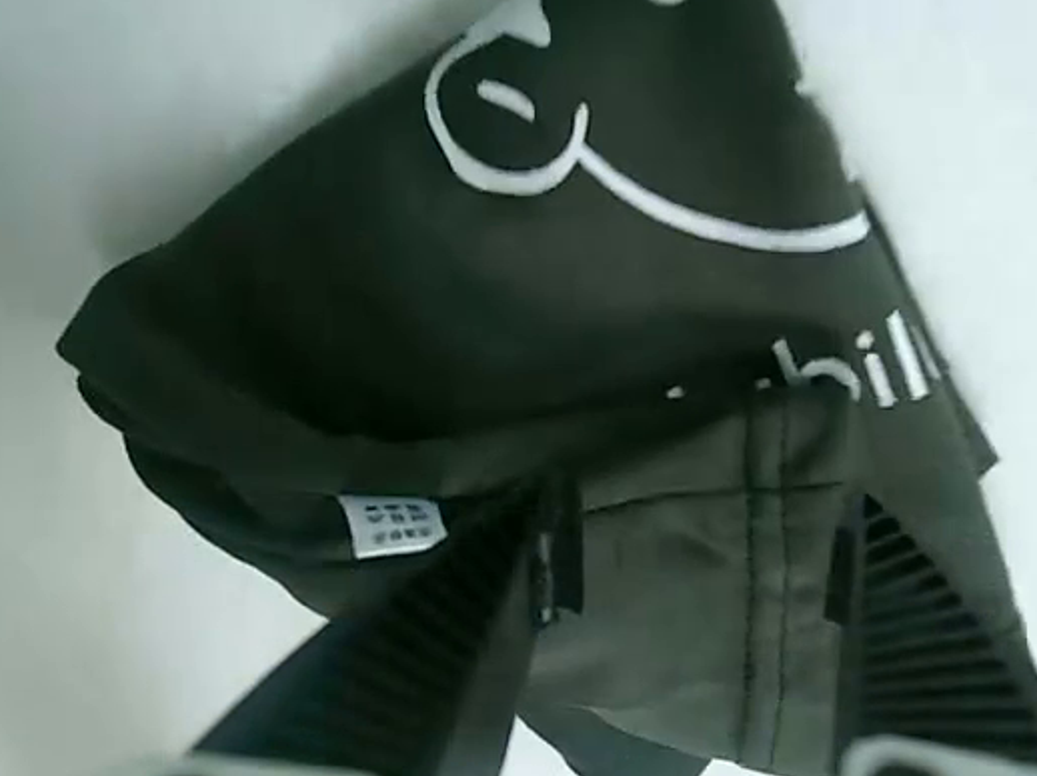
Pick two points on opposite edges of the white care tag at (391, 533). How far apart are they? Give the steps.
True span ≈ 1.1 cm
Endpoints: (391, 497), (391, 555)
Span in pixels = 555 − 497 = 58 px
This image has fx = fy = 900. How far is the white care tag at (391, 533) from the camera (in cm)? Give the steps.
Depth = focal length × true span / span in pixels = 900 × 1.1 / 58 = 17.1 cm
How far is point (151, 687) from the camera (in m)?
0.22
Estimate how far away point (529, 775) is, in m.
0.23
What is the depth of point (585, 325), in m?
0.17
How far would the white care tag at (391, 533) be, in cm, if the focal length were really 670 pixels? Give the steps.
Depth = focal length × true span / span in pixels = 670 × 1.1 / 58 = 12.7 cm
